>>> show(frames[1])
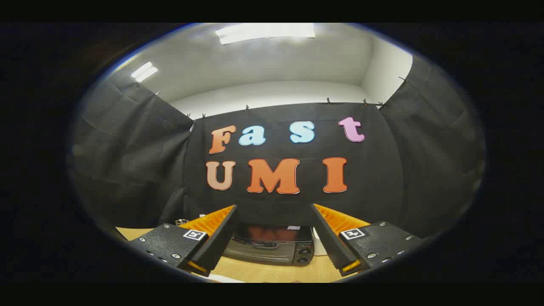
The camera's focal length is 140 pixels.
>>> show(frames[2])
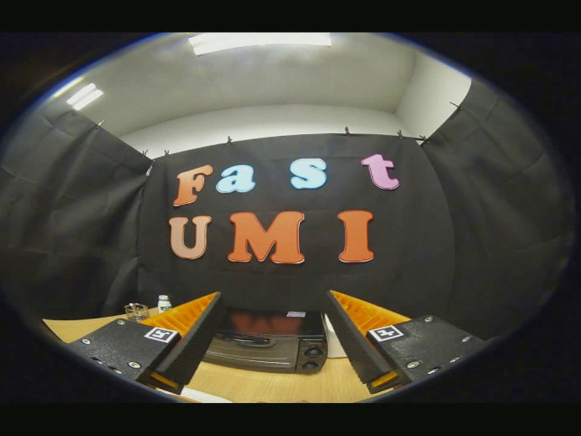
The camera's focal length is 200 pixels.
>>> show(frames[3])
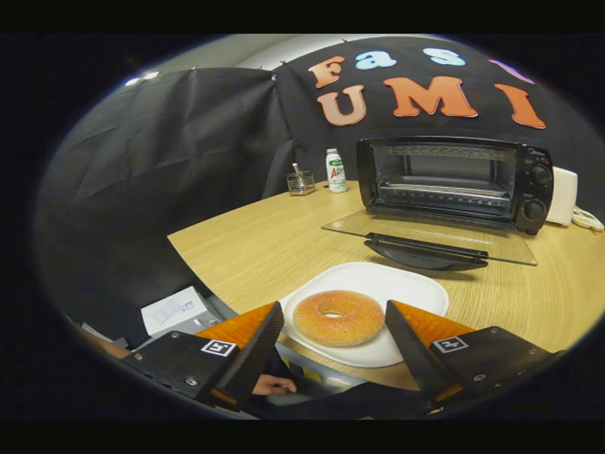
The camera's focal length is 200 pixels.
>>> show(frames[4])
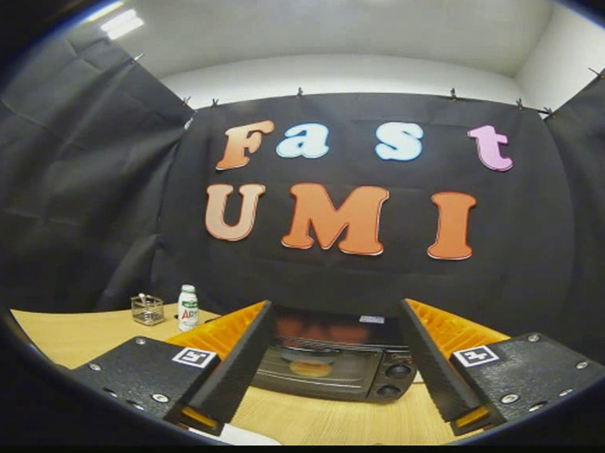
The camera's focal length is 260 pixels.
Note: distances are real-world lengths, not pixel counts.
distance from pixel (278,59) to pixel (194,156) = 162 cm.
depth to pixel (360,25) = 148 cm.
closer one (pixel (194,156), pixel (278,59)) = Pixel (194,156).
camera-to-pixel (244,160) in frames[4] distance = 109 cm.
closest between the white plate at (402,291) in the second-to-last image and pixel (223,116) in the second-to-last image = The white plate at (402,291) in the second-to-last image.
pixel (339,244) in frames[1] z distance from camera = 6 cm.
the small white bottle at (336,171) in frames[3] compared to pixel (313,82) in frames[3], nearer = The small white bottle at (336,171) in frames[3].
